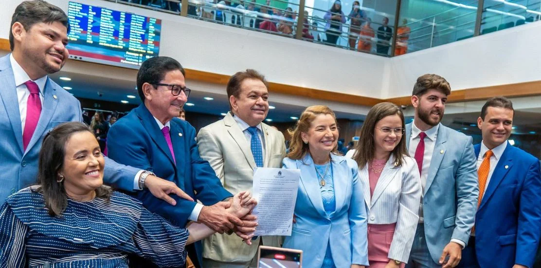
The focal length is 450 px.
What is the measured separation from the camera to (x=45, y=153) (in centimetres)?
183

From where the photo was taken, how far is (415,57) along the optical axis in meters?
9.74

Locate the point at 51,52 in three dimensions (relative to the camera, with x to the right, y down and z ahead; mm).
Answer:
(-976, -361, 2025)

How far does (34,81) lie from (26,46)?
161 millimetres

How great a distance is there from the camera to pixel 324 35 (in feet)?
33.1

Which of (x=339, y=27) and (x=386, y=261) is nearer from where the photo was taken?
(x=386, y=261)

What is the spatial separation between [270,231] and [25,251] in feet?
3.58

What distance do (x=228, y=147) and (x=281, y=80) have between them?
716 cm

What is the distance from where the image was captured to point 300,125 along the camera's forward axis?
2582 millimetres

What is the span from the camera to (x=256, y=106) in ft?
8.49

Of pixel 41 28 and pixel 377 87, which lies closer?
pixel 41 28

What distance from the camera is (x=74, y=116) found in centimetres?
219

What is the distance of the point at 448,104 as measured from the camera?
340 inches

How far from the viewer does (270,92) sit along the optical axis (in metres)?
9.42

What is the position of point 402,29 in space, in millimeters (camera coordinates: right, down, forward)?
(3035, -2395, 10484)

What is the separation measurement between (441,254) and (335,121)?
0.99m

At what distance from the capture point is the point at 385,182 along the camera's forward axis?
2570 mm

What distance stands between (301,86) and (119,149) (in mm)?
7752

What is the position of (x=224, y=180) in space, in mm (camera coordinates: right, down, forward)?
(-255, 255, 2525)

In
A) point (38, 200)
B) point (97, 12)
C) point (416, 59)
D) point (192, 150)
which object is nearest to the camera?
point (38, 200)

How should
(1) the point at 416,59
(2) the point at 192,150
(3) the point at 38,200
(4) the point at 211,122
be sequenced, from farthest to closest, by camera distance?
(4) the point at 211,122, (1) the point at 416,59, (2) the point at 192,150, (3) the point at 38,200

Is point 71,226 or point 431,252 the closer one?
point 71,226

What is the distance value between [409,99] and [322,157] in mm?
7392
